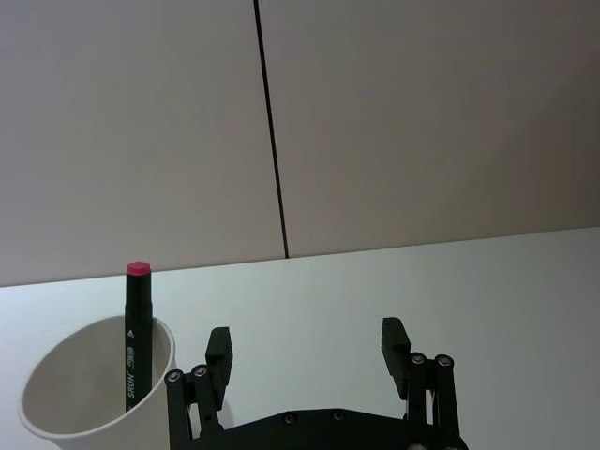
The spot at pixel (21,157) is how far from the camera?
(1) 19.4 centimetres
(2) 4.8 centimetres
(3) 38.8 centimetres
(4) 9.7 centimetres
(3)

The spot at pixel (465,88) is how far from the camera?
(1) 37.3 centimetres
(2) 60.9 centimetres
(1)

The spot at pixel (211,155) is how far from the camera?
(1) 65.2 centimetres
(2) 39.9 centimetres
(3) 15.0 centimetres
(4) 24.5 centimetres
(2)

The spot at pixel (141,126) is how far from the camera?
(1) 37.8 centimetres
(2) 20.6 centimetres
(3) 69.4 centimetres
(1)

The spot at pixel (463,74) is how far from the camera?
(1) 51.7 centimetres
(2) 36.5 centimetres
(2)

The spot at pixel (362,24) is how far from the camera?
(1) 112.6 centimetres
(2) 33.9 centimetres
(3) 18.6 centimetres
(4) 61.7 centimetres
(2)

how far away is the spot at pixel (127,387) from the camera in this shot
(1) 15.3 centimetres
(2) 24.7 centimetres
(2)

